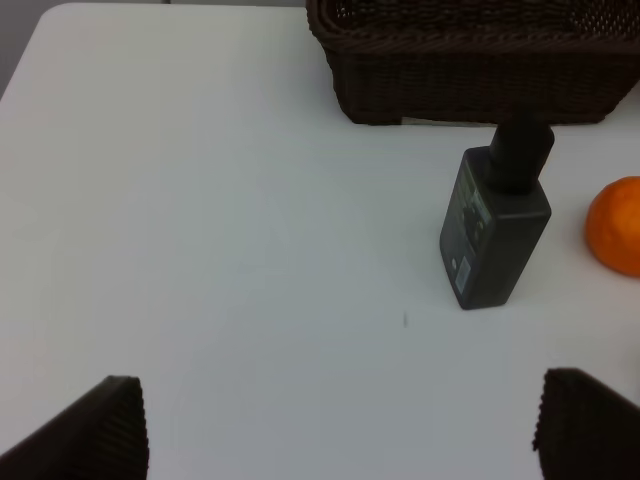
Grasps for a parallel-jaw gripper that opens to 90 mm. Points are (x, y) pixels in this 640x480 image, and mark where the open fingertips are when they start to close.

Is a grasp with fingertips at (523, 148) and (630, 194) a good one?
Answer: No

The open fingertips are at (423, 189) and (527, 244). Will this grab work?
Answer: No

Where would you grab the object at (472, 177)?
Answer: [[481, 120], [552, 214]]

